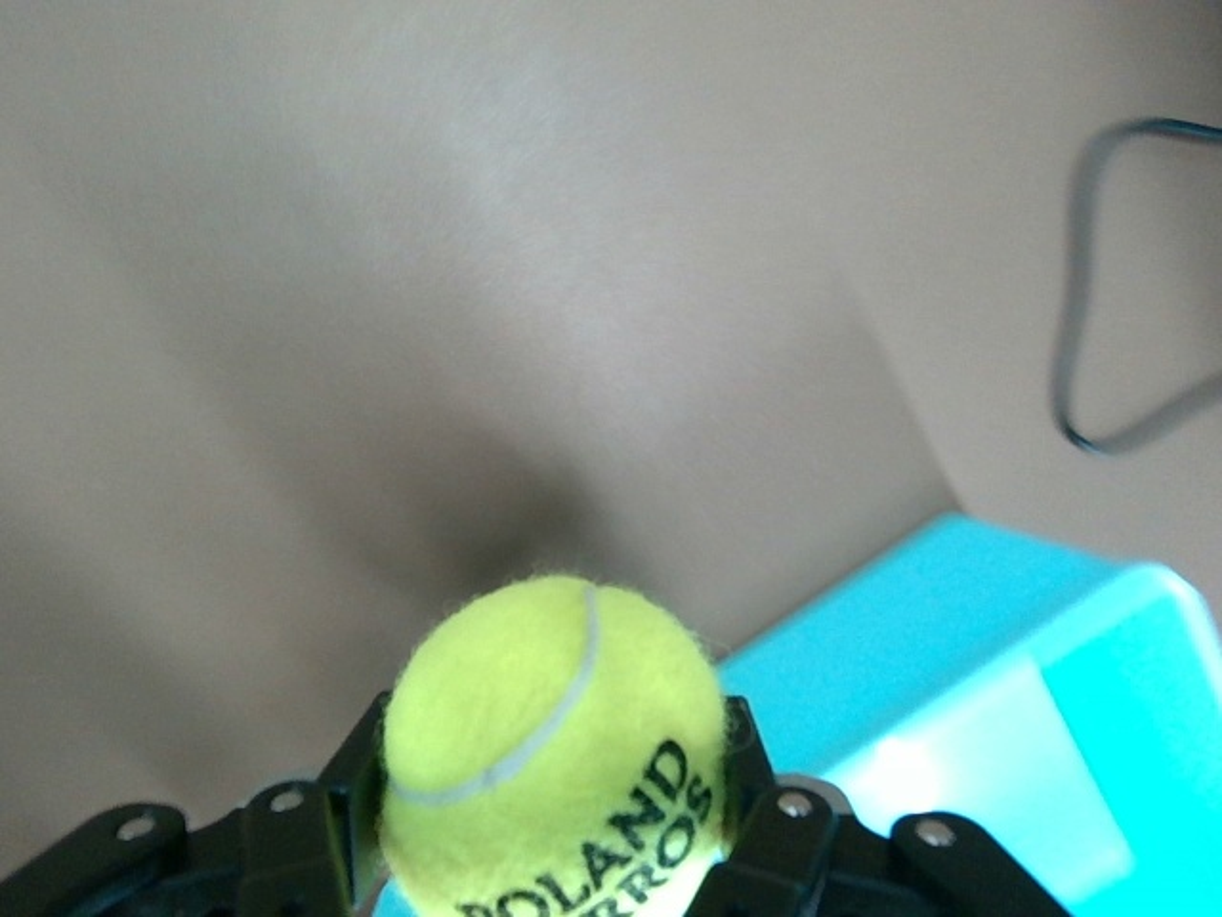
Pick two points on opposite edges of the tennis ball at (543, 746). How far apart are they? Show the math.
Physical size ≈ 5.7 cm
Edges: (384, 746), (722, 746)
Apparent size = 722 - 384 = 338 px
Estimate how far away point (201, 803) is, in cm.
28.7
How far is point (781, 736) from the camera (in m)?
0.246
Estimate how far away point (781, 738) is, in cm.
24.5
